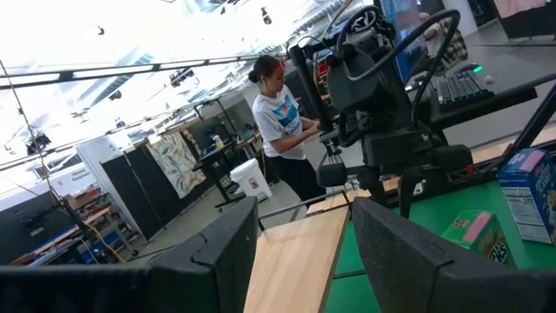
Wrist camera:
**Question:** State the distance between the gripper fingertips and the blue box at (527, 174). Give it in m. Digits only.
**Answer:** 0.439

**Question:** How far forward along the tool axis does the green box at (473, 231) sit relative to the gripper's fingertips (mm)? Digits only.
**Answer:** 191

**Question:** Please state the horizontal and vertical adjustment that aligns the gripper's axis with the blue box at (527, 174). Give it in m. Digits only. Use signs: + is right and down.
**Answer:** (0.336, 0.098)

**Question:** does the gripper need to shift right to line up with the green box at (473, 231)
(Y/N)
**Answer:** Y

